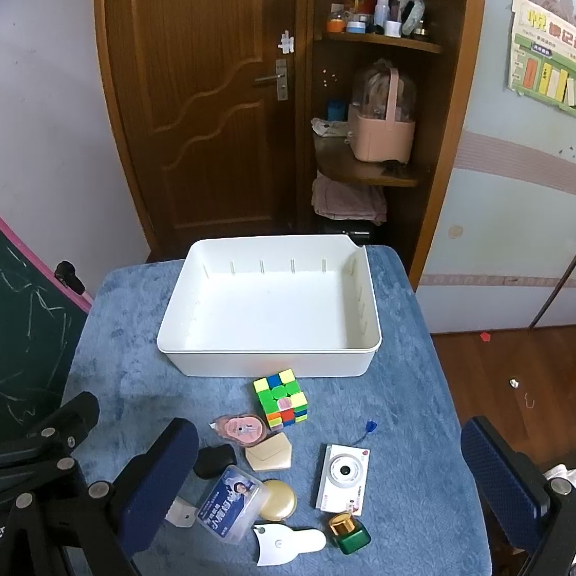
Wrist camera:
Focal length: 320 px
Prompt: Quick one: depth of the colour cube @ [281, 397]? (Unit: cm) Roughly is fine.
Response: around 39cm

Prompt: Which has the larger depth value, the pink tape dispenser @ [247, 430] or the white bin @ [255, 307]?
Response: the white bin

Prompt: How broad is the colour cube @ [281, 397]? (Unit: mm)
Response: around 53mm

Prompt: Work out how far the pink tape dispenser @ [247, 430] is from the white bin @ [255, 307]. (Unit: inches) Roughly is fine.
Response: around 9in

